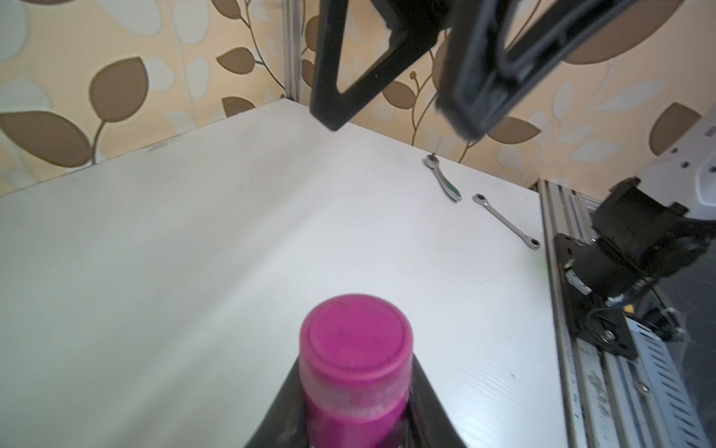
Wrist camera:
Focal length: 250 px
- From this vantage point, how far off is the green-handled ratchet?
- 0.502 m
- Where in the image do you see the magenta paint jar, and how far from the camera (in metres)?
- (354, 403), 0.057 m
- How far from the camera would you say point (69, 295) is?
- 0.253 m
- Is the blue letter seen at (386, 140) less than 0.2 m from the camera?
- I can't spot any blue letter.
